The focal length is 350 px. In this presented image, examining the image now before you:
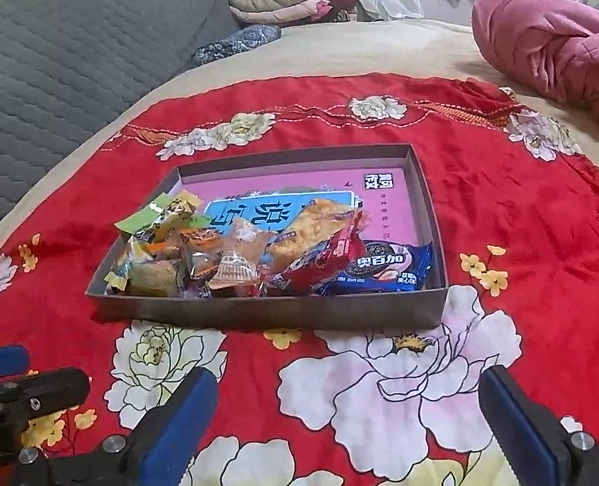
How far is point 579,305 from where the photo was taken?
8.03 inches

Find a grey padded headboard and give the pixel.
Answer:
[17,66]

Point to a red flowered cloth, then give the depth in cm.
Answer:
[552, 229], 27.1 cm

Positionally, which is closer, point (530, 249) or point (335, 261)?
point (335, 261)

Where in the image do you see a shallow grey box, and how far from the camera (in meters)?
(270,310), 0.233 meters

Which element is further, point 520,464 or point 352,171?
point 352,171

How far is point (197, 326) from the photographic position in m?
0.256

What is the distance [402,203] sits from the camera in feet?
1.089

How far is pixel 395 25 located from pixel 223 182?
1406 millimetres

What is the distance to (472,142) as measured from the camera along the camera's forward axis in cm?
39.9

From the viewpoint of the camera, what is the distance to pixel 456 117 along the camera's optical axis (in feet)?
1.542

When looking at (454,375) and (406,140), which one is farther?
(406,140)

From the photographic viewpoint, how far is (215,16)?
1.396 metres

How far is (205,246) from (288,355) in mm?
114

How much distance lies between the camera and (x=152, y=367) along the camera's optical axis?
238mm

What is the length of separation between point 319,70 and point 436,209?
2.018 feet

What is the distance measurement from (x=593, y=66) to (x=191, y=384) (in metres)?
0.767

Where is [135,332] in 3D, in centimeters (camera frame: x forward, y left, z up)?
(26.2, 14.0, -7.2)

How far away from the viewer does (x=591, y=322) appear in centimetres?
18.7

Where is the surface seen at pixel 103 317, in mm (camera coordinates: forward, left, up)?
(277, 183, -63)

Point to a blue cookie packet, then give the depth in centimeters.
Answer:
[388, 268], 23.5 centimeters
